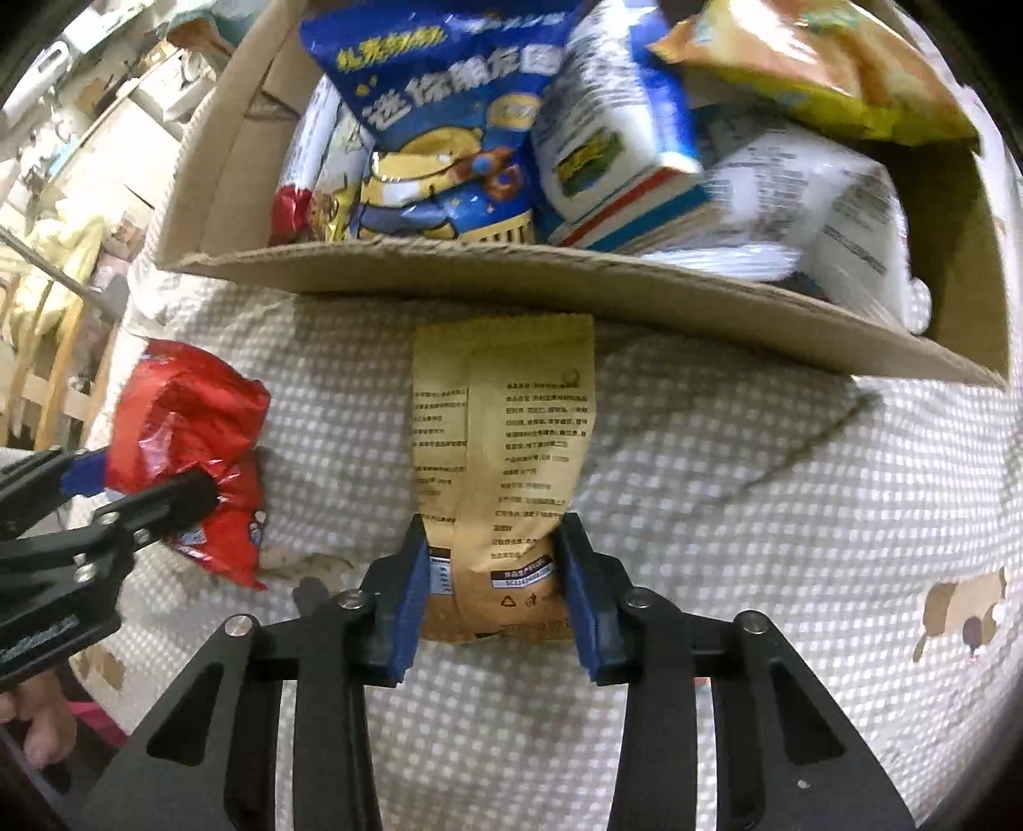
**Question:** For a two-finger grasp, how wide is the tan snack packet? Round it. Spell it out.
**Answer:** four centimetres

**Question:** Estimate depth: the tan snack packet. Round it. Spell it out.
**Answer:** ten centimetres

